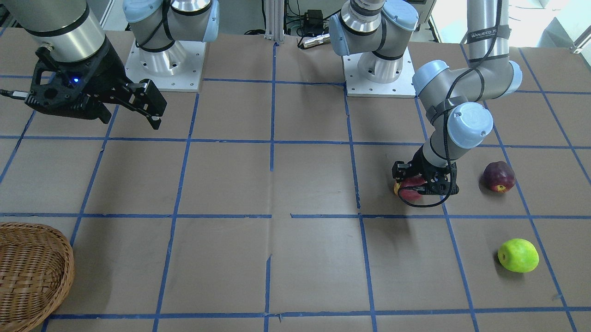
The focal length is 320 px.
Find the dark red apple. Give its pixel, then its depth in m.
(498, 176), 0.872 m
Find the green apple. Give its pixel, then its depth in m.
(516, 255), 0.762 m
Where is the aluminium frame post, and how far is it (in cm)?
(274, 9), 108.9 cm
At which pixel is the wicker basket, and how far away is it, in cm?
(37, 262), 74.8 cm
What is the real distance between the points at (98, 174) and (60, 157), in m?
0.129
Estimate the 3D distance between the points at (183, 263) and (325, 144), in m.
0.513
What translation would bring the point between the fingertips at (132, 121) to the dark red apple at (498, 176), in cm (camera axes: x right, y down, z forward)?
83.9, 10.5, 30.1
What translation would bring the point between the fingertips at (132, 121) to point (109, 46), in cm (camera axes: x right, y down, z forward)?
3.9, -8.2, -13.7
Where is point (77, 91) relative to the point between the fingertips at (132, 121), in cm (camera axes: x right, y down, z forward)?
2.2, -1.0, -17.6
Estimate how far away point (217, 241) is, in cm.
81.1
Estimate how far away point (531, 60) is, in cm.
120.8
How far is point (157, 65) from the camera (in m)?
1.039
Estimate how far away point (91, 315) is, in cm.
71.6
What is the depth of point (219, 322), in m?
0.721
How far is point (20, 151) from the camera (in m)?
0.910
